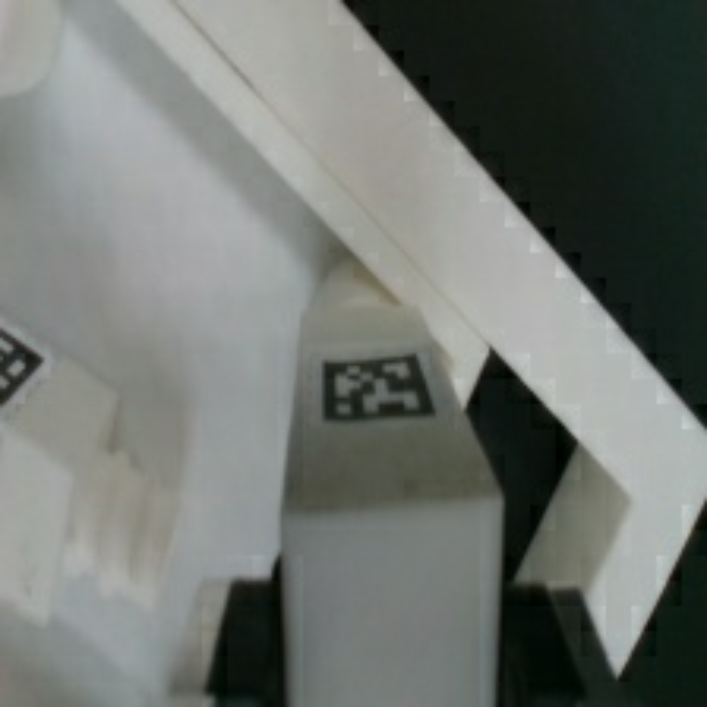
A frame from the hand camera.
### Depth of the spot at pixel (661, 159) from the viewer?
Its depth is about 15.4 centimeters.

### Depth of the spot at pixel (172, 377) from the viewer?
Its depth is about 15.9 centimeters.

### Depth of the spot at pixel (585, 67) from the viewer?
Its depth is about 14.8 centimeters.

### Depth of the spot at pixel (130, 209) from the viewer?
Its depth is about 14.9 centimeters.

### Depth of the spot at pixel (304, 190) from the viewer?
Its depth is about 12.3 centimeters.

### Depth of the spot at pixel (67, 149) from the viewer?
Its depth is about 14.5 centimeters.

### Depth reading at the spot at pixel (317, 566)?
Maybe 6.7 centimeters.

### Give an estimate of the distance between the spot at pixel (661, 159) and the spot at pixel (130, 209).
roughly 16.1 centimeters

